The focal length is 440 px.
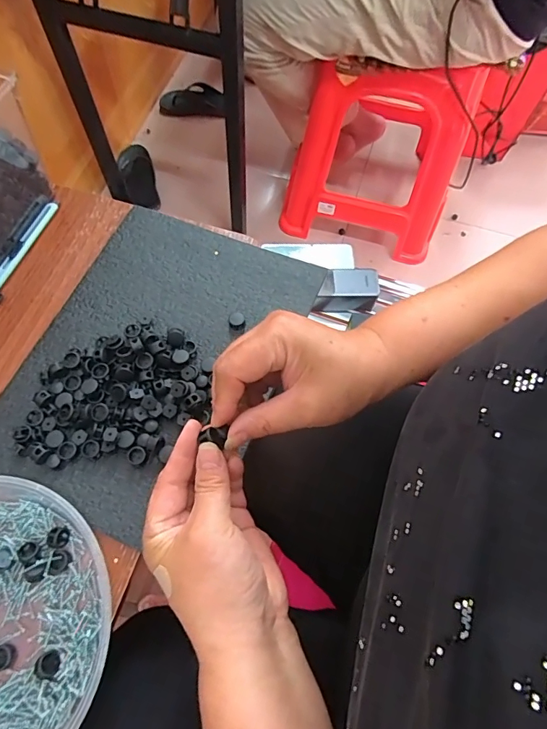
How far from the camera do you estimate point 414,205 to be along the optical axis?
1.045 m

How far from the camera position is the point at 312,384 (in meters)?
0.262

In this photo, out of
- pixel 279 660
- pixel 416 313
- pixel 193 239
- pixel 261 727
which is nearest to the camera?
pixel 261 727

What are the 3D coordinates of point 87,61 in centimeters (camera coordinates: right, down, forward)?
(-51.3, -83.2, 118.2)

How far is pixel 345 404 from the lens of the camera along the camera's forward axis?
272 millimetres

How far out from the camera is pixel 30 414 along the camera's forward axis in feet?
1.368

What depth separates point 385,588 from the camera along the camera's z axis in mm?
196

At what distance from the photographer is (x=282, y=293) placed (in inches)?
18.89

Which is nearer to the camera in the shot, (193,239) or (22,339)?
(22,339)

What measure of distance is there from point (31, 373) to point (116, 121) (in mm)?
1203

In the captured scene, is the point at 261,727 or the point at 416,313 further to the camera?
the point at 416,313

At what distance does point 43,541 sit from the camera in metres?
0.372

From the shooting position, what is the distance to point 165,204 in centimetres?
128.2

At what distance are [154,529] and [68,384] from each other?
0.228 metres

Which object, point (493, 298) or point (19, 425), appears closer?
point (493, 298)

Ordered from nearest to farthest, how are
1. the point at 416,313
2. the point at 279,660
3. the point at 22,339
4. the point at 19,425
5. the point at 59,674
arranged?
the point at 279,660, the point at 416,313, the point at 59,674, the point at 19,425, the point at 22,339

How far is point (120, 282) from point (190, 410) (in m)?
0.184

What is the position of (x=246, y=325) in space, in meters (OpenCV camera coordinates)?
(-0.029, -0.041, 0.458)

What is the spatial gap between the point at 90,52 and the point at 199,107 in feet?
1.246

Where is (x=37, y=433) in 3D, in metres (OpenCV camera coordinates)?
(-0.224, 0.065, 0.406)

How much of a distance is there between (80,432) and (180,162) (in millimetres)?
1130

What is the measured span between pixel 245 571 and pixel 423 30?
0.847 meters

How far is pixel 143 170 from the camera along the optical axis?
1.250 m
